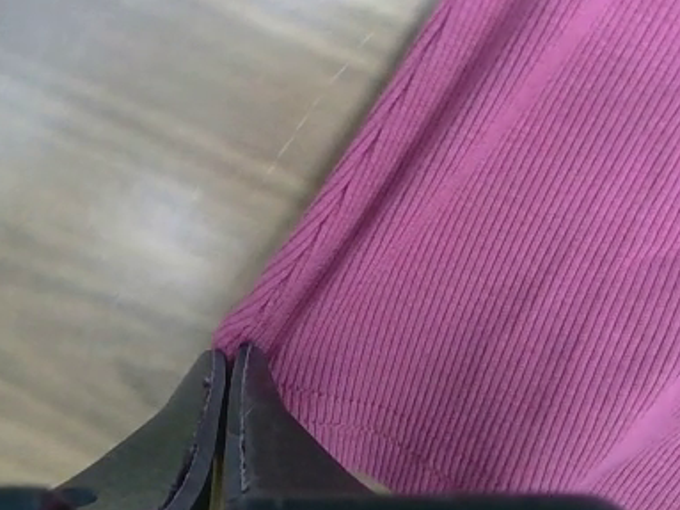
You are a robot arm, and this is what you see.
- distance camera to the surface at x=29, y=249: 15 centimeters
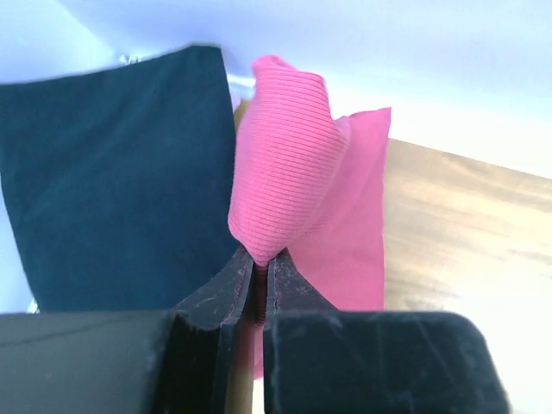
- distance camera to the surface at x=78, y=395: 3 centimeters
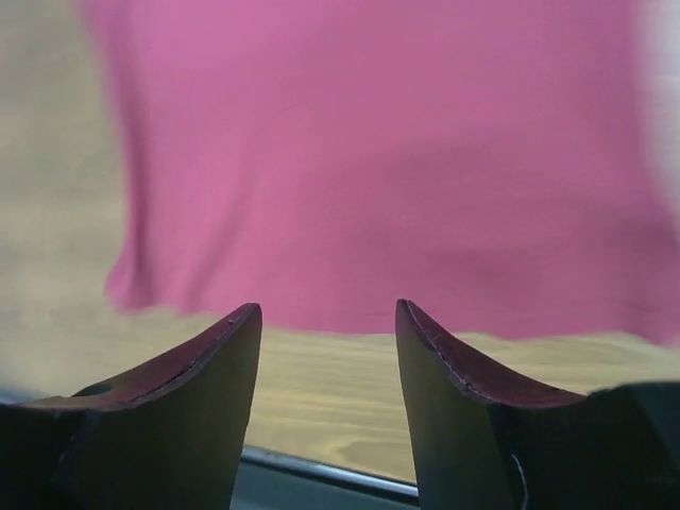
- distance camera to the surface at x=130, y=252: 35 centimeters
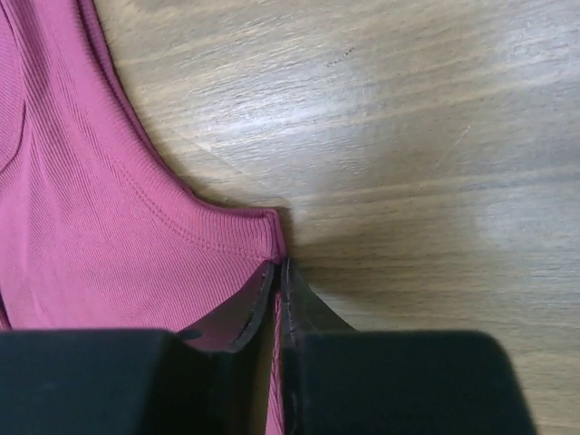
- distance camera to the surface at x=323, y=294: 15 centimeters
